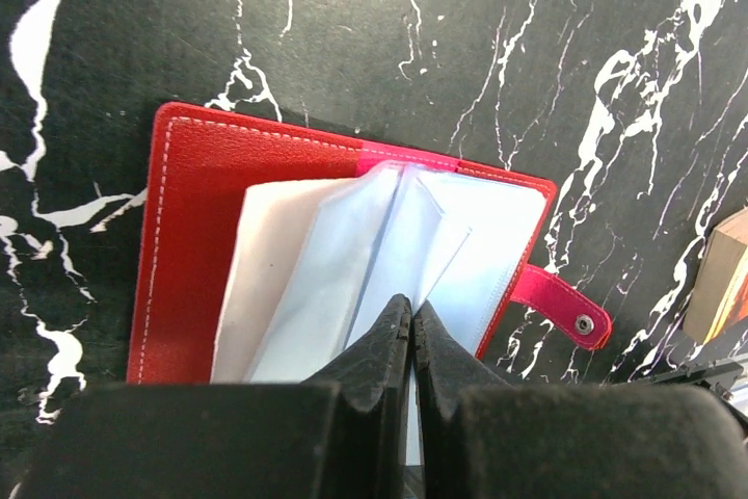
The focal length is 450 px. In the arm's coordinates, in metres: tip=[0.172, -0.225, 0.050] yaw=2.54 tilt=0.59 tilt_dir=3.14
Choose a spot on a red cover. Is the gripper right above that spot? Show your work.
Red cover: pixel (222, 151)
Going straight down, the gripper lands at: (390, 283)
Gap right in the image ≈ -0.044 m
Gap up in the image ≈ 0.051 m
Image right, in the arm's axes = (cos(yaw), sin(yaw)) = (cos(2.54), sin(2.54)) = (-0.824, 0.566)
Image up, in the arm's axes = (-sin(yaw), cos(yaw)) = (-0.566, -0.824)
Move = gap right × image right + gap up × image up = -0.044 × (-0.824, 0.566) + 0.051 × (-0.566, -0.824) = (0.007, -0.067) m
Goal = tip + move = (0.172, -0.225) + (0.007, -0.067) = (0.179, -0.292) m
Distance to move = √(0.007² + (-0.067)²) = 0.067 m
Lined up (within 0.02 m)? 0.067 ≥ 0.02, so no
